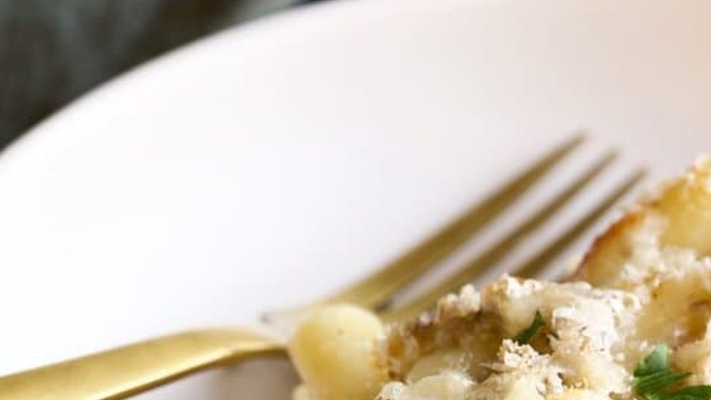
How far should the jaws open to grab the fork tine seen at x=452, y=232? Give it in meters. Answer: 0.003 metres
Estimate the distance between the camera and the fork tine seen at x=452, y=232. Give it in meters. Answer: 0.509 metres
